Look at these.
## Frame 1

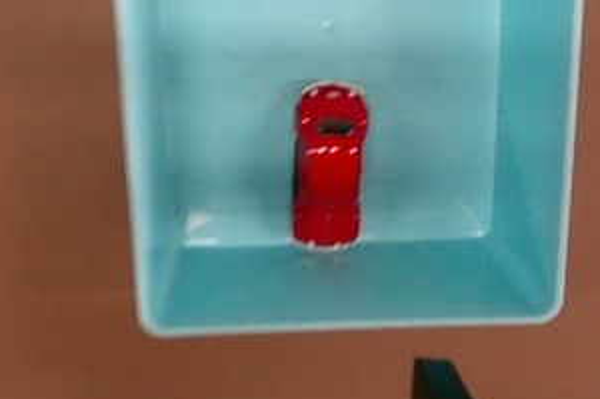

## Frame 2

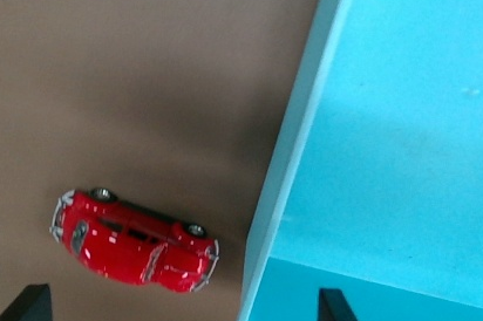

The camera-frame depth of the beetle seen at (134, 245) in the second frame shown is 292 millimeters.
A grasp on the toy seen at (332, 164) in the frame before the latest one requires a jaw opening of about 41 millimeters.
